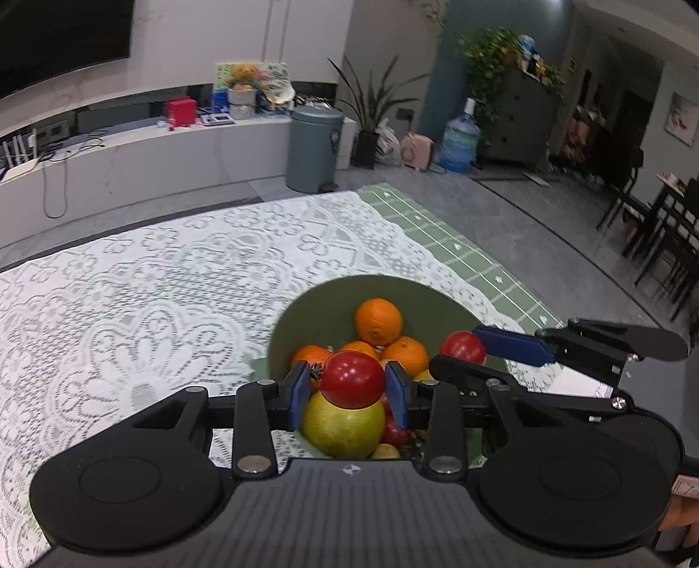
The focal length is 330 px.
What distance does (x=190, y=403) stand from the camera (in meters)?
0.085

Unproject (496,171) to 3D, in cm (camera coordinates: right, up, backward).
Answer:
(131.8, 108.3, -259.4)

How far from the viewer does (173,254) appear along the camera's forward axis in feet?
1.345

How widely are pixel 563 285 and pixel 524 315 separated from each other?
3.966 feet

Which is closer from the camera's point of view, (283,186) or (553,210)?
(283,186)

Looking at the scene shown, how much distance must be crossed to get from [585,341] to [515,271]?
1.367 metres

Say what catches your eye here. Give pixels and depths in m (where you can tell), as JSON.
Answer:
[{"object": "grey bin", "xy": [313, 149], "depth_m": 1.401}, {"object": "green bowl", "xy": [420, 302], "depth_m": 0.319}, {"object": "water jug", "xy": [459, 140]}, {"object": "white lace cloth", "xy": [153, 297]}, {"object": "red fruit", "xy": [352, 379], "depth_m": 0.143}]

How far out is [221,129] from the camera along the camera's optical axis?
1288 millimetres

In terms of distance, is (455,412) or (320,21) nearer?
(455,412)

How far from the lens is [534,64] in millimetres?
2191

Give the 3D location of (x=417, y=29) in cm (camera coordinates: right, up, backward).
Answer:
(45.1, 176.2, -163.4)

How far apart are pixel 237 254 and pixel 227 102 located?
55.61 inches

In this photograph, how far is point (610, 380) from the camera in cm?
12.9

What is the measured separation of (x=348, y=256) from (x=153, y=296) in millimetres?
274

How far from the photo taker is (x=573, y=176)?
141.59 inches

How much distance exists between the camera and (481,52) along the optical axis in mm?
1841

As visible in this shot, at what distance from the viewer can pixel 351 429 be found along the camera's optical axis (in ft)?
0.719
